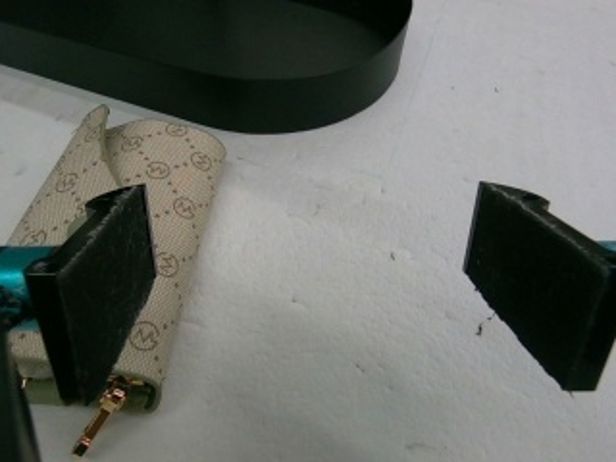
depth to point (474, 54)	0.25 meters.
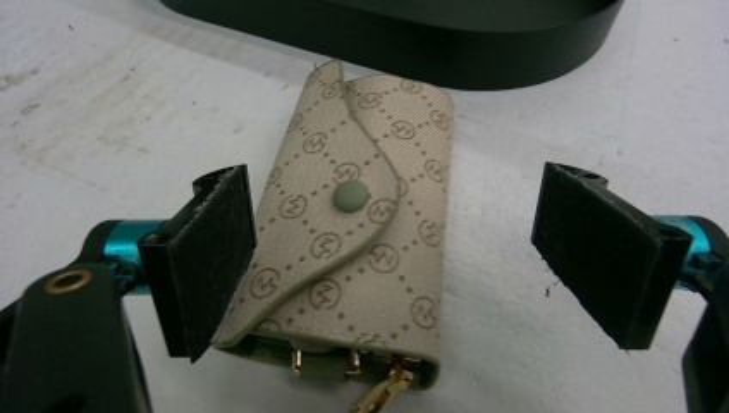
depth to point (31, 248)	0.14 meters.
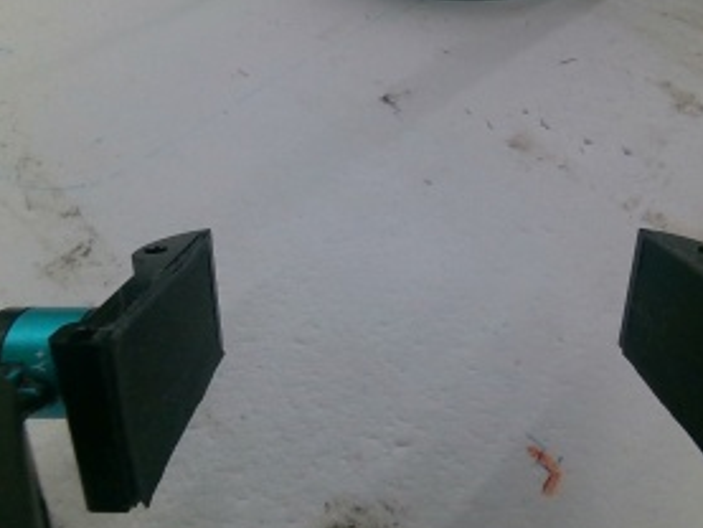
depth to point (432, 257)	0.17 meters.
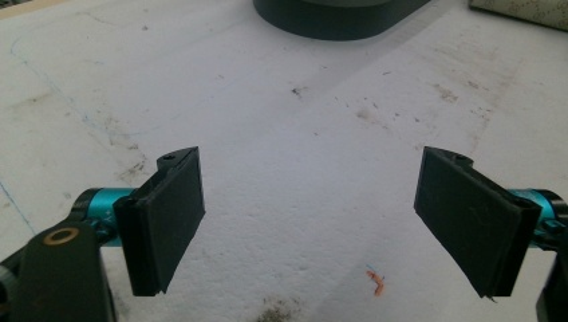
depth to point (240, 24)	0.28 meters.
